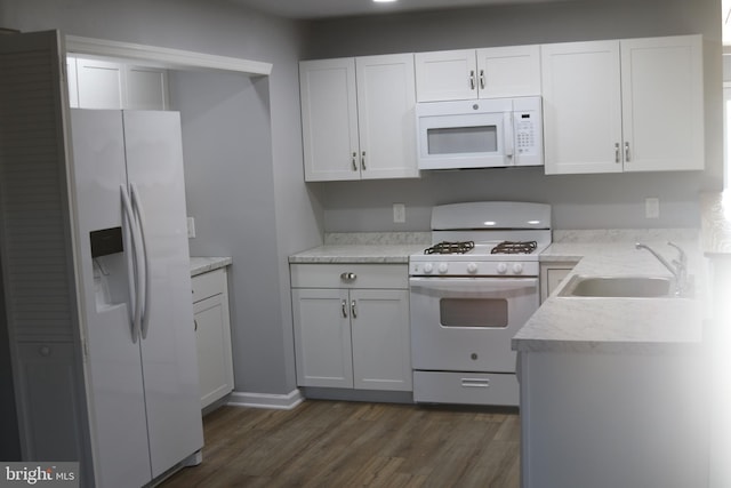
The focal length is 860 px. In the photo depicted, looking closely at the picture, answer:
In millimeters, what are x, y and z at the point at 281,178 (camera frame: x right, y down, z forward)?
(-476, -369, 4875)

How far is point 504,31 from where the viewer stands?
5012mm

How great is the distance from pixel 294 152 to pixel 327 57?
69 cm

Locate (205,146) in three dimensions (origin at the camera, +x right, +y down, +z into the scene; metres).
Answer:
(-0.91, -0.55, 4.90)

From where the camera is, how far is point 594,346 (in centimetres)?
245

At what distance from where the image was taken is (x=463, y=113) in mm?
4820

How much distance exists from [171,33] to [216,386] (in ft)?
6.36

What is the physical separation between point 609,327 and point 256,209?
2.63 m

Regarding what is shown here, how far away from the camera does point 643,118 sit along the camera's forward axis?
463cm

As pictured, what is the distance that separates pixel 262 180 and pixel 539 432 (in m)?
2.66

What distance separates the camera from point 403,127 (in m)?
4.99

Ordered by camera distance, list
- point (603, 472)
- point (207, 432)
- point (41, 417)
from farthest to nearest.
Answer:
1. point (207, 432)
2. point (41, 417)
3. point (603, 472)

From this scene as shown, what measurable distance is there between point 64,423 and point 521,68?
3.06 meters

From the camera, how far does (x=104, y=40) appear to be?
10.9ft

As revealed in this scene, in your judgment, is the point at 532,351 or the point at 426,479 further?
the point at 426,479

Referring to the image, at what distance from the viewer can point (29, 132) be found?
287 cm

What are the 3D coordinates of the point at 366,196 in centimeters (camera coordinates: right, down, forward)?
(0, -31, 547)

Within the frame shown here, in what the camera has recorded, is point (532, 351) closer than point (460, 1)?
Yes

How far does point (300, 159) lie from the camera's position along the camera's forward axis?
16.9ft

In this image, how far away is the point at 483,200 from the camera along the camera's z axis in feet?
17.1

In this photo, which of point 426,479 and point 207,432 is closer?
point 426,479

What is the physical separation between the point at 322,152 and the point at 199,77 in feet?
2.75

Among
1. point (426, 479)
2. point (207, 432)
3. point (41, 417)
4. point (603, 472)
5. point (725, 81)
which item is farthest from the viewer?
point (725, 81)
